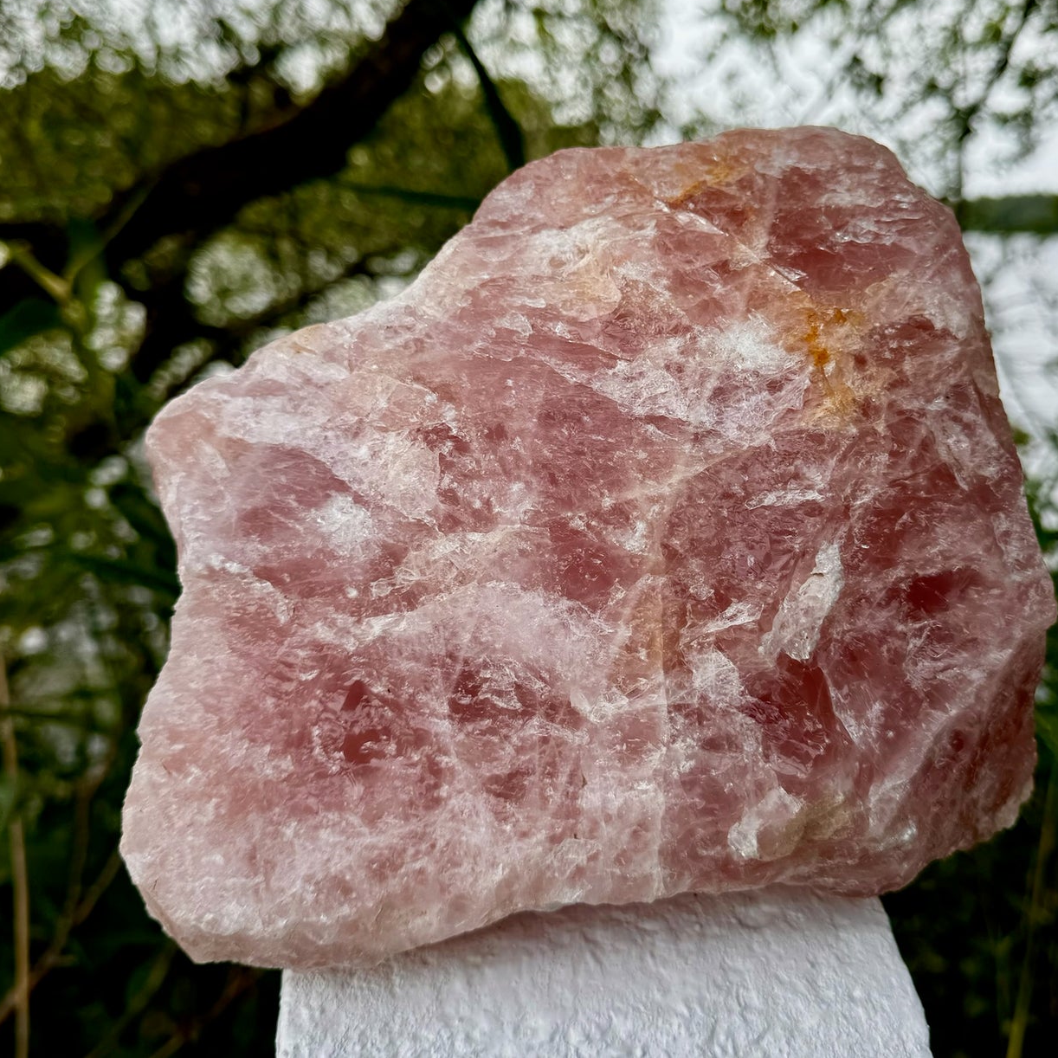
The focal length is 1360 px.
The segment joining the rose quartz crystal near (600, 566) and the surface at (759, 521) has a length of 1.6 inches.
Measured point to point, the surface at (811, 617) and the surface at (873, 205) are 4.4 inches apart.
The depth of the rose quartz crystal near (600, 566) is 12.9 inches.
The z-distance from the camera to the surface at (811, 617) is 12.7 inches.
